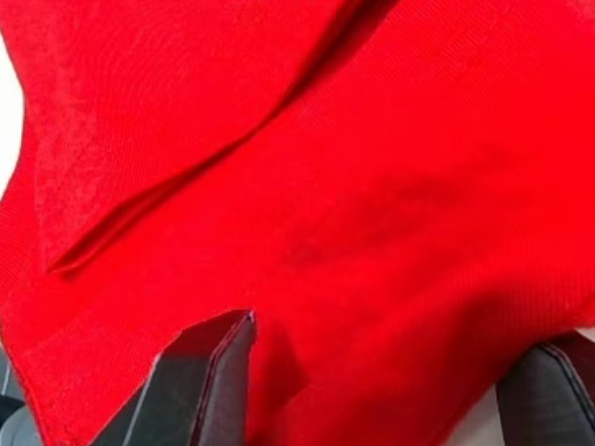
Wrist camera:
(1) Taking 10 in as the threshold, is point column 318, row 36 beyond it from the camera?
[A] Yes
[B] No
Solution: B
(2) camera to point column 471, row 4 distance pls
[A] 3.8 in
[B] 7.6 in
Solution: A
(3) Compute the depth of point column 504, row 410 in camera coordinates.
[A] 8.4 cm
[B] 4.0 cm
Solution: A
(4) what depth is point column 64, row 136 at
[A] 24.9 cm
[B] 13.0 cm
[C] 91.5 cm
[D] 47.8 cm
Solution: B
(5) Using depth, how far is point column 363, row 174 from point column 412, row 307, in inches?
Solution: 0.9 in
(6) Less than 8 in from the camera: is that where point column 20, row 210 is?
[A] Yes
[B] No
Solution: A
